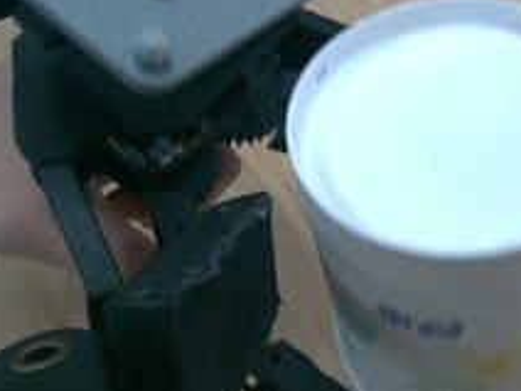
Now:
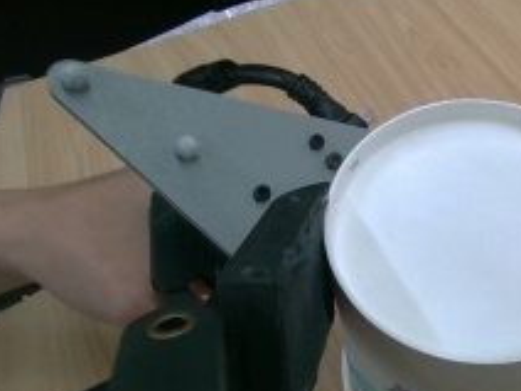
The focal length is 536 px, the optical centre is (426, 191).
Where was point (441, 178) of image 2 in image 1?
moved
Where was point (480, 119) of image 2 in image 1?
moved
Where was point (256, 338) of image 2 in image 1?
on the gripper
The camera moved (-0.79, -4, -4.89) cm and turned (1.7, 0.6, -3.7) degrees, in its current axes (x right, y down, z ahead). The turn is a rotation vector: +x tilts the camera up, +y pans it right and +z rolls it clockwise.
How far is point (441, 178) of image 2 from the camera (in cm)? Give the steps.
Match in image 1: it moved, so can't triangulate
Depth ≈ 9.0 cm
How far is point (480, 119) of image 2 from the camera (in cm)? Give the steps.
Match in image 1: it moved, so can't triangulate
Depth ≈ 9.7 cm
